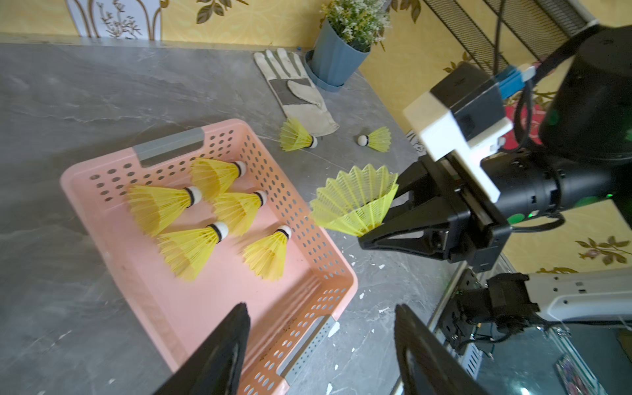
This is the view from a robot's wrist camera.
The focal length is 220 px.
**Question:** Which direction and how far sideways to align the fingertips with the pink storage box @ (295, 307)? Roughly is fine. Tell me briefly.
**Answer:** Around 3 centimeters to the left.

**Question:** Is the gripper lined up with the shuttlecock @ (350, 204) to within 4 centimeters?
**Answer:** yes

**Question:** What's the approach-axis offset to the shuttlecock @ (350, 204) from the fingertips? Roughly is fine. Tell me briefly.
**Answer:** It's 10 centimeters.

**Question:** Ignoring left-right and up-down, how far ahead of the fingers along the gripper's axis is the pink storage box? Roughly is fine. Tell me briefly.
**Answer:** About 16 centimeters, forward only.

